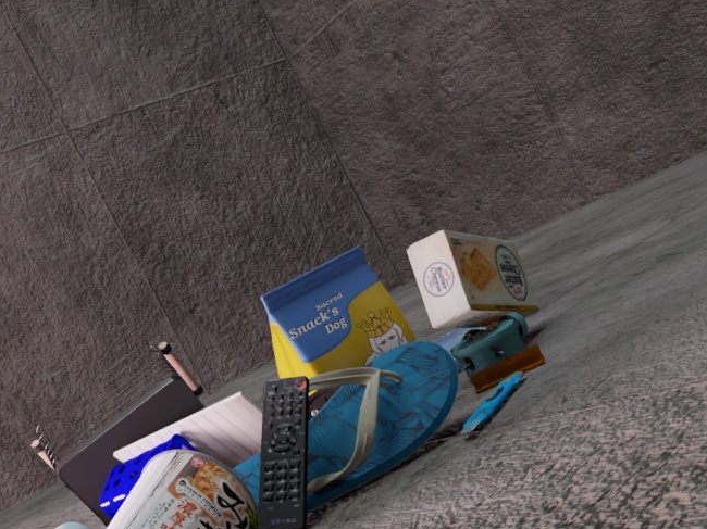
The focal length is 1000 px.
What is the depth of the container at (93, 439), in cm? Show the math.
Edges: (170, 343), (58, 478)
True span across the view: about 24.8 cm
Span in pixels = sqrt((170 - 58)^2 + (478 - 343)^2) = 175 px
Depth = focal length * true span / span in pixels = 1000 * 24.8 / 175 = 141.7 cm
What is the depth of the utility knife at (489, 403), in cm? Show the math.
Edges: (521, 372), (464, 435)
True span across the view: about 8.5 cm
Span in pixels = sqrt((521 - 464)^2 + (435 - 372)^2) = 85 px
Depth = focal length * true span / span in pixels = 1000 * 8.5 / 85 = 100.0 cm
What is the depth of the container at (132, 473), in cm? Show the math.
Edges: (98, 504), (181, 435)
True span across the view: about 14.0 cm
Span in pixels = sqrt((181 - 98)^2 + (504 - 435)^2) = 108 px
Depth = focal length * true span / span in pixels = 1000 * 14.0 / 108 = 129.6 cm
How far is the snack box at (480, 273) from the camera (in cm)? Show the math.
Edges: (420, 295), (522, 263)
True span across the view: about 13.4 cm
Span in pixels = sqrt((522 - 420)^2 + (295 - 263)^2) = 107 px
Depth = focal length * true span / span in pixels = 1000 * 13.4 / 107 = 125.2 cm
